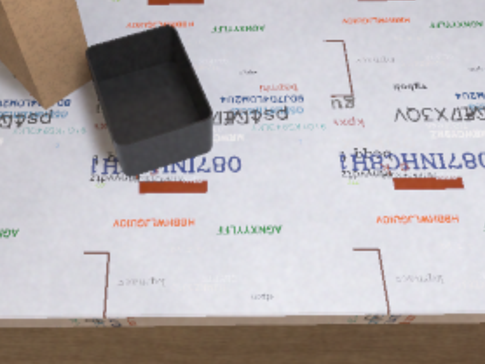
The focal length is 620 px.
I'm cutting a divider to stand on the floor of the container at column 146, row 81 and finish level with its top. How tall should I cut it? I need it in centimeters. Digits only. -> 5.0
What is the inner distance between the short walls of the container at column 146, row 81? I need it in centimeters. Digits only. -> 10.5
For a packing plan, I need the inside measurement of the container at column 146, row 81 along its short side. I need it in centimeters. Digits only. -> 8.0
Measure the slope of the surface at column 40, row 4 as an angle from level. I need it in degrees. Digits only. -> 90
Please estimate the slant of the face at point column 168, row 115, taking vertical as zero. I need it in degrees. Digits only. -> 90
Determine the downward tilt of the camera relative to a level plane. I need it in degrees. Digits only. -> 62
